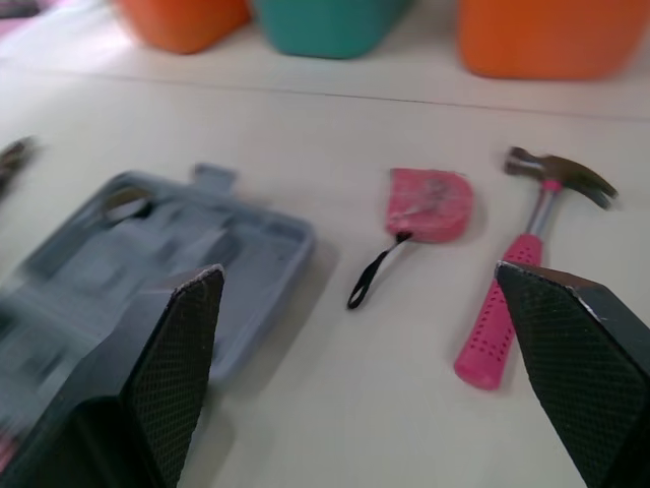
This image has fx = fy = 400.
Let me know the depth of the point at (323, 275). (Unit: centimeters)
Somewhere near 26.2 cm.
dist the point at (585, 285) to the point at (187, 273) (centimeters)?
My estimate is 8.3 cm.
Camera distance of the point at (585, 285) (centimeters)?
Close to 7.5 cm.
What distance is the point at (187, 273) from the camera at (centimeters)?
It's about 9.3 cm away.
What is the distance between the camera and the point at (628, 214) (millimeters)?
Roughly 248 mm from the viewpoint.
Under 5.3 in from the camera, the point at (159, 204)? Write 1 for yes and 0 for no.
0
